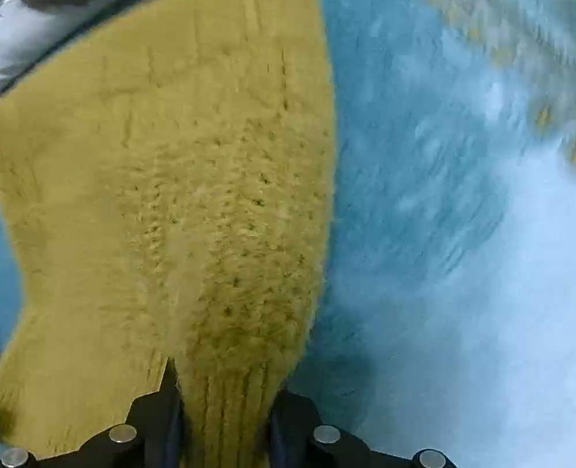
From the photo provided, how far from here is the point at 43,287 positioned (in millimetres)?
171

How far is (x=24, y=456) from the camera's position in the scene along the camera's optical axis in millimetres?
50

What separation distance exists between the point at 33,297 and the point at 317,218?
18.1cm

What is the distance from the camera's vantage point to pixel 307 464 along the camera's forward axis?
0.225 feet

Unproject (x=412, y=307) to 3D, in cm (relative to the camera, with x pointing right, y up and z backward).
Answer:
(5.6, -3.1, -14.7)

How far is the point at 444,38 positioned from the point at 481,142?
60 millimetres

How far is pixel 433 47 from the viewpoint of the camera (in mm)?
155

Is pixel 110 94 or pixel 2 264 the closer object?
pixel 110 94

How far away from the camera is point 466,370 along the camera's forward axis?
5.30 inches

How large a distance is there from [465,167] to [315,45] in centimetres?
8.2

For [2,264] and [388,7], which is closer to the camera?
[388,7]

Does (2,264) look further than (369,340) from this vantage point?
Yes

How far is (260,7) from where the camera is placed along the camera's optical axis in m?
0.13

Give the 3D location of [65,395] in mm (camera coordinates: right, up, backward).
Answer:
(-115, -84, -145)

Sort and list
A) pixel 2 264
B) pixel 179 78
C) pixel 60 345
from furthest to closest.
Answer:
pixel 2 264, pixel 60 345, pixel 179 78

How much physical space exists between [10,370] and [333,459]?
0.21m

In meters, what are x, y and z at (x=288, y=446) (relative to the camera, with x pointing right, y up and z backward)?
(0.002, -0.050, -0.074)

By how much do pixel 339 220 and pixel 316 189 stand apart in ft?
0.17

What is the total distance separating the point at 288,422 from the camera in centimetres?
8.3

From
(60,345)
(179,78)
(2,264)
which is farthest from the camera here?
(2,264)

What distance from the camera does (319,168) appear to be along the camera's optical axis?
115 millimetres

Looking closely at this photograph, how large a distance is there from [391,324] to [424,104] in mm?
103

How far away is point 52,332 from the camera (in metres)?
0.16
